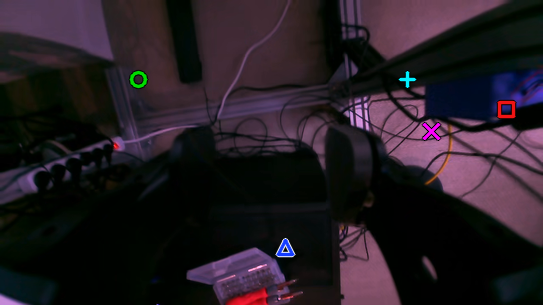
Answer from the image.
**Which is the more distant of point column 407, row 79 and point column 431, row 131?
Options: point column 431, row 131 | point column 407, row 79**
point column 431, row 131

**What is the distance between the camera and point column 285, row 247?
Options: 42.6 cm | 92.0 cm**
42.6 cm

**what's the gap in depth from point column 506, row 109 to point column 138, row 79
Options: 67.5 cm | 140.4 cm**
67.5 cm

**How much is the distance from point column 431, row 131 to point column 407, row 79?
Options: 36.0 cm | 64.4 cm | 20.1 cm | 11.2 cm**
64.4 cm

